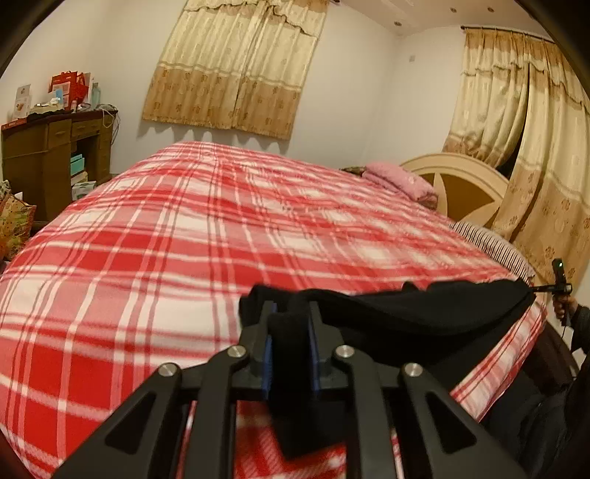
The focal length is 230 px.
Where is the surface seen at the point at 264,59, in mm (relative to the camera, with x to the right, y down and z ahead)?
(-227, -1925, 1635)

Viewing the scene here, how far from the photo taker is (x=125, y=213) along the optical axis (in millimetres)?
249

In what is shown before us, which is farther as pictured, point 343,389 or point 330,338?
point 330,338

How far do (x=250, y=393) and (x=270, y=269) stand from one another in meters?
0.194

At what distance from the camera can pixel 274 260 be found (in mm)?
282

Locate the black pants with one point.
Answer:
(424, 317)

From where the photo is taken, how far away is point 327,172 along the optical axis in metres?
1.326

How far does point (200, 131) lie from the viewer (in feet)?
6.333

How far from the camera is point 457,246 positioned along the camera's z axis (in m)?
0.762

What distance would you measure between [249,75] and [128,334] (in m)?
2.403

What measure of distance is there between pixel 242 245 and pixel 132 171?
414mm

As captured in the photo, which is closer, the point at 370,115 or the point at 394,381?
the point at 394,381

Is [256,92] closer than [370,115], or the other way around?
[256,92]

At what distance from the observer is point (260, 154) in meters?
1.226

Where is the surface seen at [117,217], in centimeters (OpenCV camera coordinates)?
(-22.4, -4.5, 23.3)

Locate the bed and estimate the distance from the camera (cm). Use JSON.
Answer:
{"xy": [184, 240], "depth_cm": 24.5}

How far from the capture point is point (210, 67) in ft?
5.050

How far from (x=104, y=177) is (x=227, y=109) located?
55.28 inches

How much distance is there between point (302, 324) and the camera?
0.369 ft
